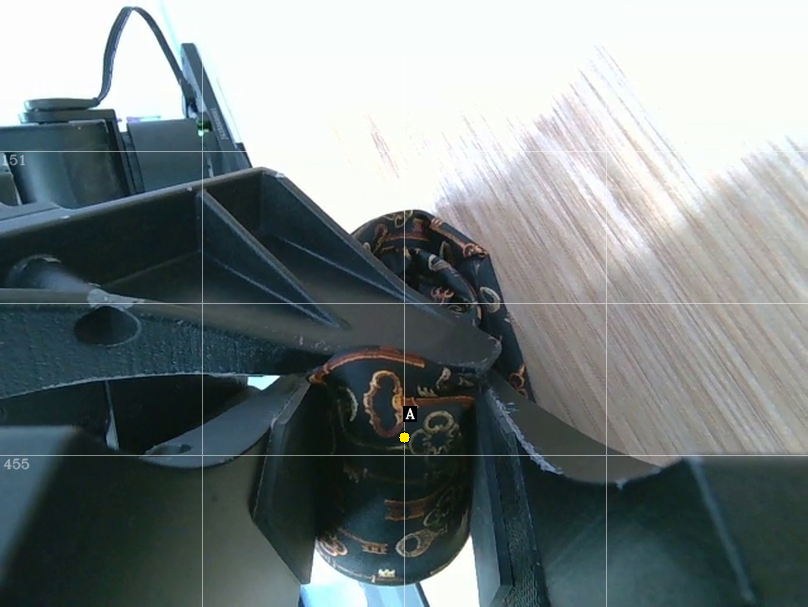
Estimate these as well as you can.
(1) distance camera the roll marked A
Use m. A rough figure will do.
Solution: 0.10 m
